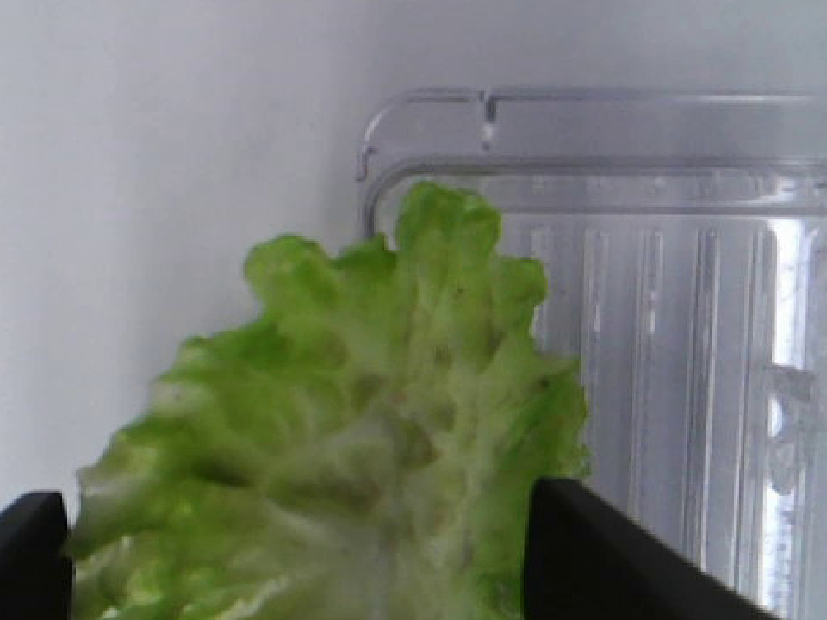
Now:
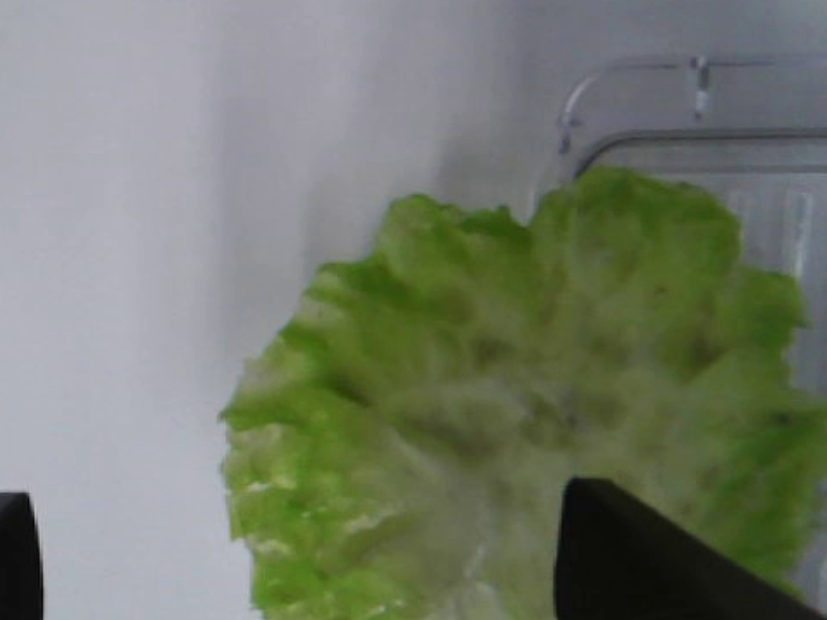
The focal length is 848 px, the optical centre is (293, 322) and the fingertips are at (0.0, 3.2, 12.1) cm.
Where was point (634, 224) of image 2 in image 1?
[437, 234]
